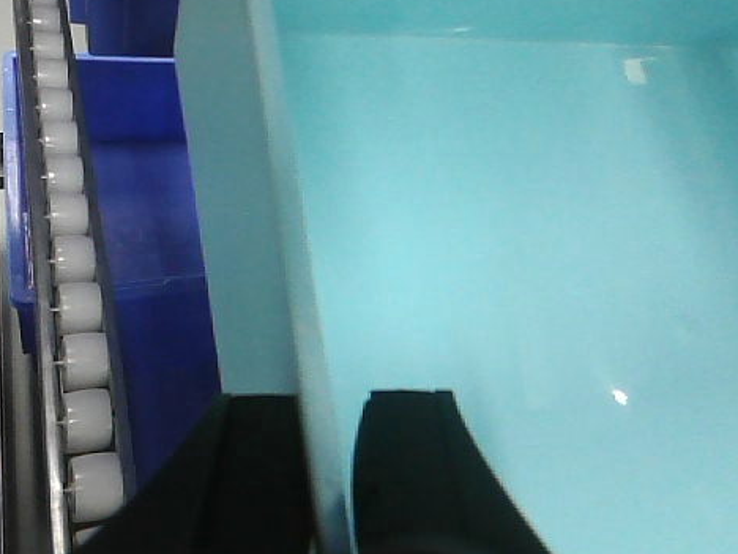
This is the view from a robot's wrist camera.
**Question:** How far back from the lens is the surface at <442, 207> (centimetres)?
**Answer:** 23.2 centimeters.

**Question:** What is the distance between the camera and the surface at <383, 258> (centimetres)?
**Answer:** 22.2 centimeters.

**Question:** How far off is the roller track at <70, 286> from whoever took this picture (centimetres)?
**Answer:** 42.5 centimeters.

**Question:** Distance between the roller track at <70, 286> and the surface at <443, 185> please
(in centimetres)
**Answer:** 27.0 centimeters.

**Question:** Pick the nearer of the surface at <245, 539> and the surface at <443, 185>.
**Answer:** The surface at <245, 539>.

